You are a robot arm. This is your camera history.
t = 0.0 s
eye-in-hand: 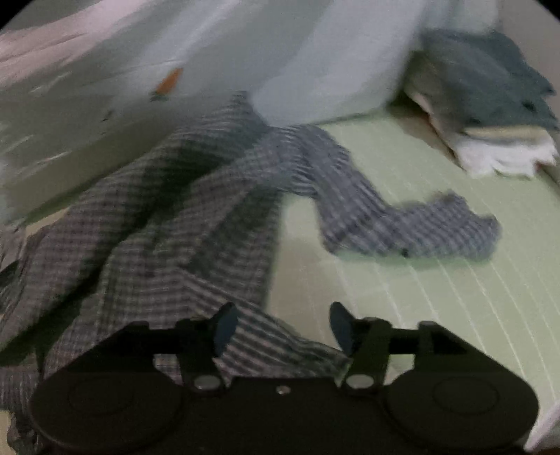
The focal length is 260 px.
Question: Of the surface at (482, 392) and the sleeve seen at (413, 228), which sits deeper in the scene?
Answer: sleeve seen at (413, 228)

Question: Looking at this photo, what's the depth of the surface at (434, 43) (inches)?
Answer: 12.6

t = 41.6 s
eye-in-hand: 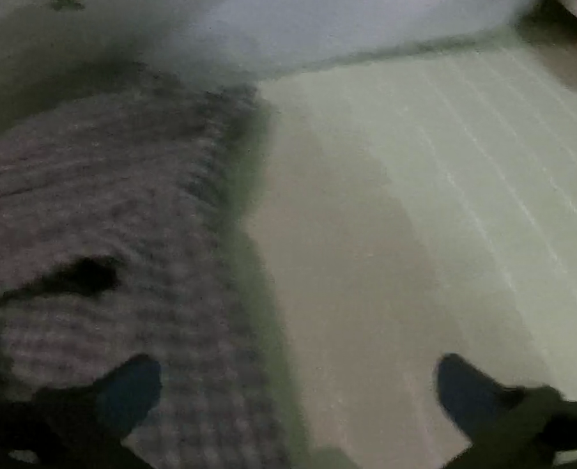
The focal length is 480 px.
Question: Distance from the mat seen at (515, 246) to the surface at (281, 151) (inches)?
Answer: 7.3

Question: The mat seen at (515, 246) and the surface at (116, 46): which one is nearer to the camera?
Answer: mat seen at (515, 246)

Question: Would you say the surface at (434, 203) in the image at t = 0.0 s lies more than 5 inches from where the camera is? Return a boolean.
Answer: true

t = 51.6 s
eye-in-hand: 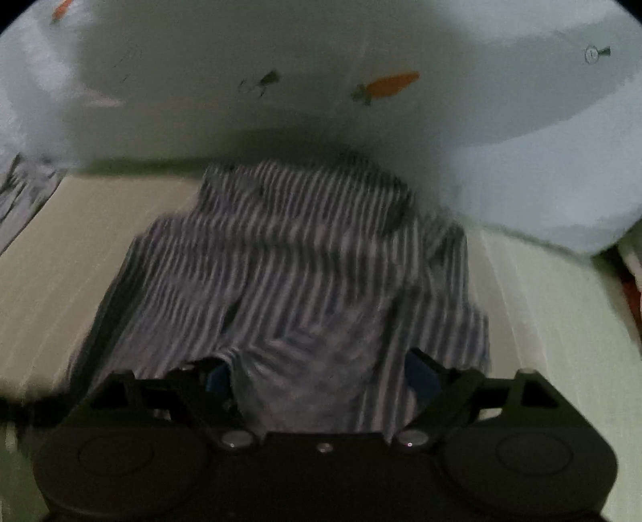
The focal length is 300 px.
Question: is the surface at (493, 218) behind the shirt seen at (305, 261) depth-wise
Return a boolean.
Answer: true

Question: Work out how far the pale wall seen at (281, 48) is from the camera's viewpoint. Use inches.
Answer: 8.9

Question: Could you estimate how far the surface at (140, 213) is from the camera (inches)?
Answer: 12.0

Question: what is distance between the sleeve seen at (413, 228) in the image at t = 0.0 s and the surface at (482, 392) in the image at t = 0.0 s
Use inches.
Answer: 10.3

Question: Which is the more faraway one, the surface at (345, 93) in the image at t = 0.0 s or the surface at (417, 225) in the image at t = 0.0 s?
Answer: surface at (345, 93) in the image at t = 0.0 s

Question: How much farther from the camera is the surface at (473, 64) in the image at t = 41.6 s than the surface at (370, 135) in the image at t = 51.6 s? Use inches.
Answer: 4.1

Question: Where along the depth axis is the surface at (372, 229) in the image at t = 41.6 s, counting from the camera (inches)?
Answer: 11.5

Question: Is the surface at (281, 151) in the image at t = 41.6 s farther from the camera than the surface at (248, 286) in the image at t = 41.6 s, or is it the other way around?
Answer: surface at (281, 151) in the image at t = 41.6 s

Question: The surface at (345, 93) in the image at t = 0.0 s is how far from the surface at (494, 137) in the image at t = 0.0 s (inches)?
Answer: 12.2

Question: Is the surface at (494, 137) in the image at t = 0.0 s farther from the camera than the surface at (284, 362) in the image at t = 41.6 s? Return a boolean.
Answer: true

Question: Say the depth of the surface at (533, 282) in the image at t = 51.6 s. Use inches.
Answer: 11.9

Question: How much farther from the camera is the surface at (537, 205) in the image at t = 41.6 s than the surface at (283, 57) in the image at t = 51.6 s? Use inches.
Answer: 2.0

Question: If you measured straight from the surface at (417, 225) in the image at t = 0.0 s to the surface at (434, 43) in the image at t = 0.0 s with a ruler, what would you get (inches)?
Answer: 15.2

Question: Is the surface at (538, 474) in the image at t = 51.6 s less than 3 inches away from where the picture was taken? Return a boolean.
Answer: true

